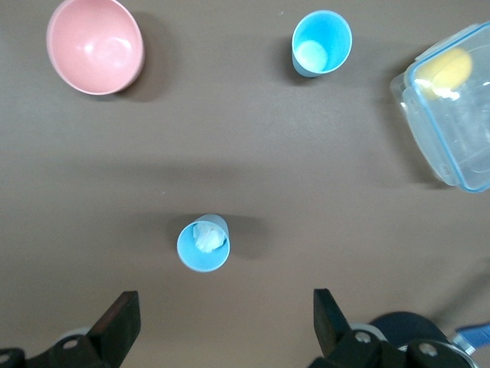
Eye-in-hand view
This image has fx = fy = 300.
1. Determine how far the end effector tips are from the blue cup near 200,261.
30.4 centimetres, roughly.
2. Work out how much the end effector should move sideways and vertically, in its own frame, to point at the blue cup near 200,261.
It's 5.8 centimetres to the left and 9.0 centimetres down in the gripper's frame.
